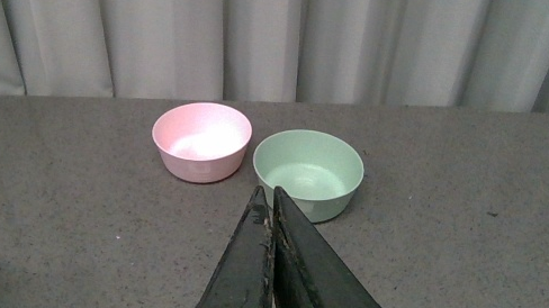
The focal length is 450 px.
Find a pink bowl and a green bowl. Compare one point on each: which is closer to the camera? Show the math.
Pink bowl: pixel (200, 137), depth ≈ 59.7 cm
Green bowl: pixel (313, 164), depth ≈ 54.1 cm
Depths: 54.1 < 59.7
Closer: green bowl
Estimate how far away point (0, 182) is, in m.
0.533
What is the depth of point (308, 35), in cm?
67.6
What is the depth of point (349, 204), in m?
0.497
